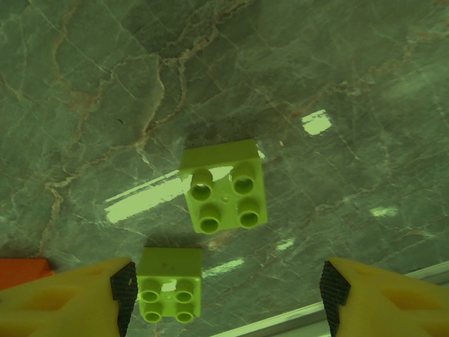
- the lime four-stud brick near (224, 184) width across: 1.2 in
